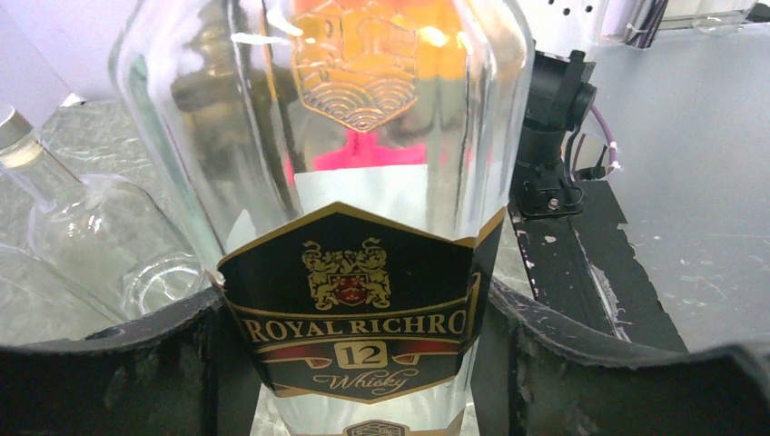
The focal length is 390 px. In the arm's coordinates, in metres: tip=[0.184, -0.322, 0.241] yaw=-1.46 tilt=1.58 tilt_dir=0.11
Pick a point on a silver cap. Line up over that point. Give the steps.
Silver cap: at (23, 126)
Going straight down, the gripper lands at: (403, 416)
Error right in the image ≈ -0.223 m
Error up in the image ≈ 0.116 m
Image right, in the arm's axes = (cos(yaw), sin(yaw)) = (cos(-1.46), sin(-1.46)) = (0.111, -0.994)
Image up, in the arm's axes = (-sin(yaw), cos(yaw)) = (0.994, 0.111)
Move = error right × image right + error up × image up = -0.223 × (0.111, -0.994) + 0.116 × (0.994, 0.111) = (0.091, 0.235) m
Target = tip + move = (0.184, -0.322) + (0.091, 0.235) = (0.275, -0.087) m
Length of the move = √(0.091² + 0.235²) = 0.252 m
Lined up before the move (within 0.02 m)? 0.252 ≥ 0.02, so no
